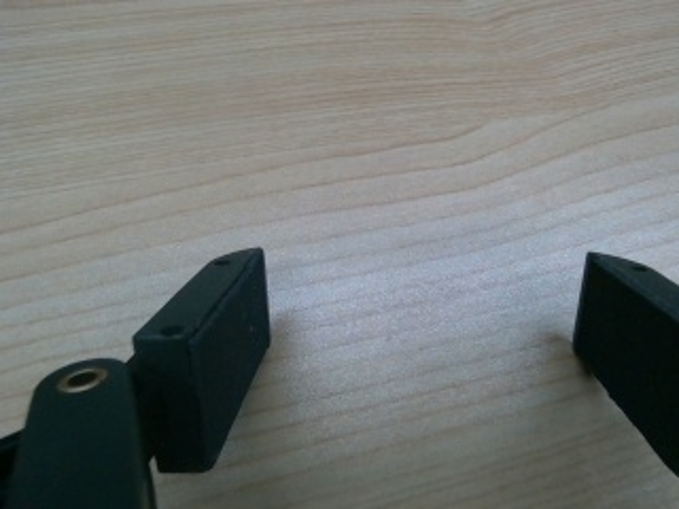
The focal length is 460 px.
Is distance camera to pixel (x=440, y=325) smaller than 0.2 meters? yes
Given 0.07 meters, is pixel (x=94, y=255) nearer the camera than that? no
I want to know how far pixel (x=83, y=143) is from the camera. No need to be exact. The camera is 0.14 meters from pixel (x=83, y=143).
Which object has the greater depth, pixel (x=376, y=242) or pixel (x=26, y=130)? Pixel (x=26, y=130) is the farther one.
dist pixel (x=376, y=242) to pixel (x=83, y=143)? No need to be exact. About 0.09 meters.
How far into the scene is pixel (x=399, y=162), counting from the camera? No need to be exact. 0.13 meters.
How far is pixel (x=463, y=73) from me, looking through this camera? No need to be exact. Roughly 0.15 meters.
